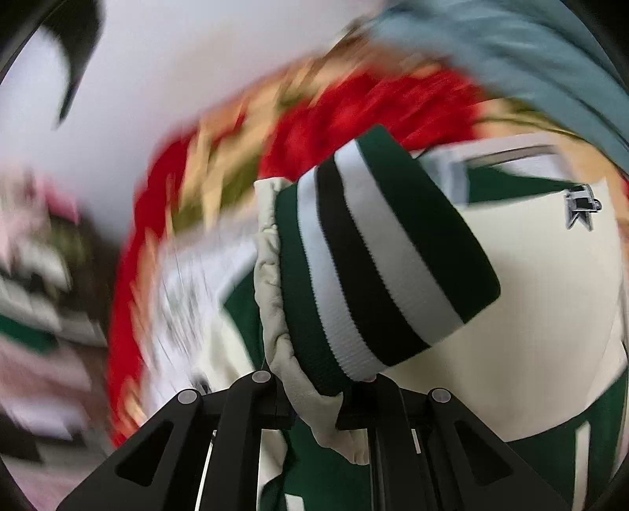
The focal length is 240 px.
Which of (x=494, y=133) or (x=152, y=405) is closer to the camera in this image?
(x=494, y=133)

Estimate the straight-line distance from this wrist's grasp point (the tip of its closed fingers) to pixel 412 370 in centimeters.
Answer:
7.2

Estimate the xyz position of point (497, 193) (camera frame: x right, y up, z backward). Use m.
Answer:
(0.148, 0.061, -0.152)

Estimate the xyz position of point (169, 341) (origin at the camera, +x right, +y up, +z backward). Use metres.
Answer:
(-0.206, -0.102, -0.279)

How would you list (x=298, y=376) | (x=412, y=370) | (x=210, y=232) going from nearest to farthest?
(x=298, y=376) < (x=412, y=370) < (x=210, y=232)

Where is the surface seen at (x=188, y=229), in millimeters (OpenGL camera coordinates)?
(-207, 61, -346)

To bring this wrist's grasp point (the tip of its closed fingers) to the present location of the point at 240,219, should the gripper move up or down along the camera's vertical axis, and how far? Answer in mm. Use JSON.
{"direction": "up", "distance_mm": 97}

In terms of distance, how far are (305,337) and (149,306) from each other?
1.298ft

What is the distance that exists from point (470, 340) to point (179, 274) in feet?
1.174

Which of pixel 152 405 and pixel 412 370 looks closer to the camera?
pixel 412 370

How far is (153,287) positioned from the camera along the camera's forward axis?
1.147ft

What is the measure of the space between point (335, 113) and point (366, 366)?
32.4 cm

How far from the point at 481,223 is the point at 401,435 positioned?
6.50 inches

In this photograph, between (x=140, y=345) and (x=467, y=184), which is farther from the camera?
(x=140, y=345)

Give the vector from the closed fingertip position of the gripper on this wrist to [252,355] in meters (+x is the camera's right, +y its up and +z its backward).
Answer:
(-0.061, -0.044, -0.077)

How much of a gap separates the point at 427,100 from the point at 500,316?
24.9cm

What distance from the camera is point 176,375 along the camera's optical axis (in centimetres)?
25.0

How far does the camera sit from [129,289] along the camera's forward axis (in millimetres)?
414

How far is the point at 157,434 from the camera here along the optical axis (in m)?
0.048

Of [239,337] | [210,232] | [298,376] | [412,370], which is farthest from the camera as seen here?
[210,232]

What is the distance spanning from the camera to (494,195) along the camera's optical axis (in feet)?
0.501

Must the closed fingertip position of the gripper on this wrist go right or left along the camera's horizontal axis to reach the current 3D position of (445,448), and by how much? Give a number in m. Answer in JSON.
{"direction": "right", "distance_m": 0.033}

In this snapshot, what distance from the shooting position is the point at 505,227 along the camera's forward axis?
0.466ft

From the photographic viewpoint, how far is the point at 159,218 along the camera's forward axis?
432mm

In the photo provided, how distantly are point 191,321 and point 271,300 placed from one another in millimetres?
241

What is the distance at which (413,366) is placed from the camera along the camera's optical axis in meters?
0.145

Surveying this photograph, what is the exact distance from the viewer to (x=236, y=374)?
20.7 cm
